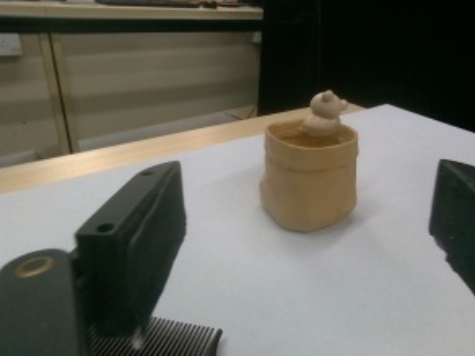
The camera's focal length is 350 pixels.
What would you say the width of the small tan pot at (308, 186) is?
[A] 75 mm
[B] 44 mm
[A] 75 mm
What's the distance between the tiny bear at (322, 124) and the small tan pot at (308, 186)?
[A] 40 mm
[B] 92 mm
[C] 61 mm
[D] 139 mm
[C] 61 mm
